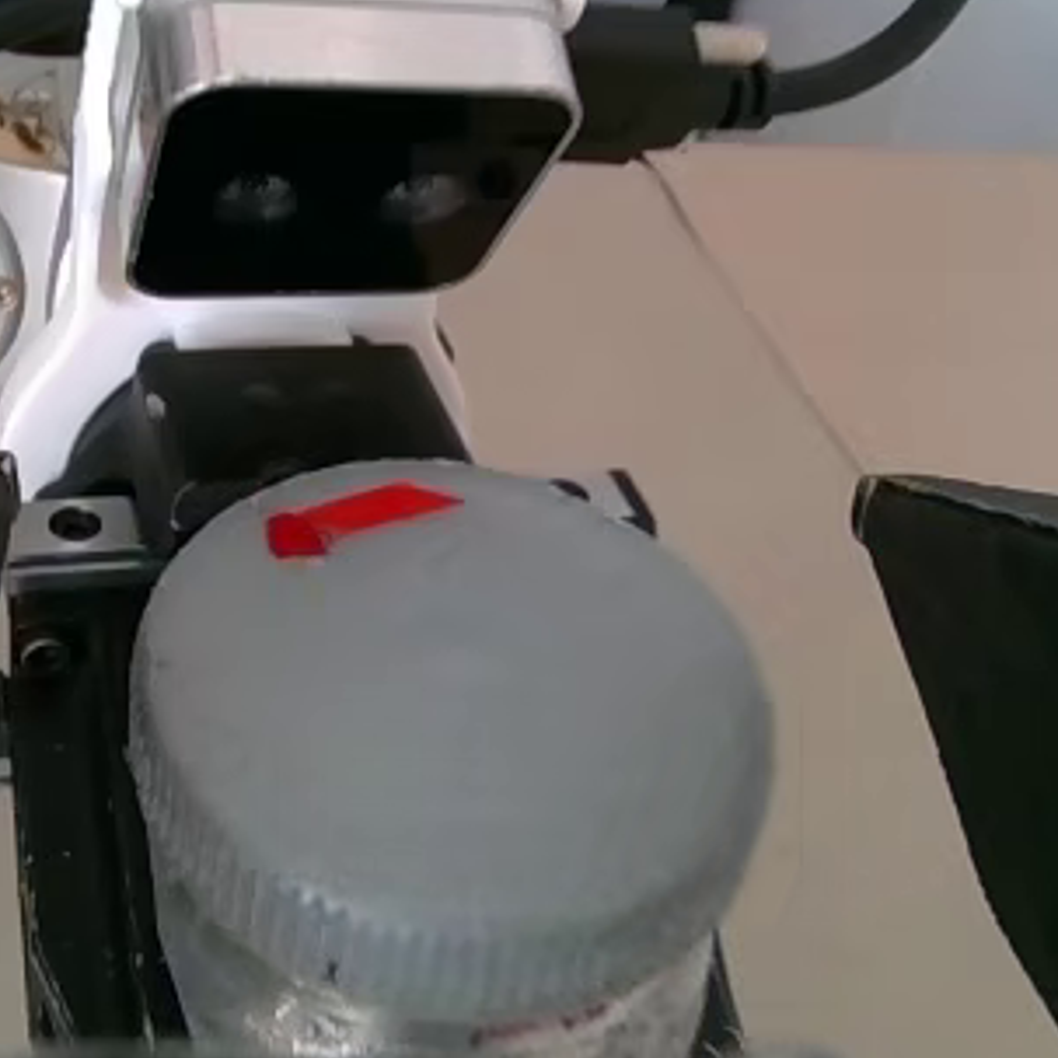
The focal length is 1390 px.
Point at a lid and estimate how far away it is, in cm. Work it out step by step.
Location: (445, 738)
Endpoints: (134, 675), (762, 812)
Apparent span = sqrt((762 - 134)**2 + (812 - 675)**2) = 643 px
Actual span ~ 4.4 cm
Distance = focal length * actual span / apparent span = 1390 * 4.4 / 643 = 9.5 cm
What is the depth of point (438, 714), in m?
0.09
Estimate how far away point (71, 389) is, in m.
0.17
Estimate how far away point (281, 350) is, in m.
0.16
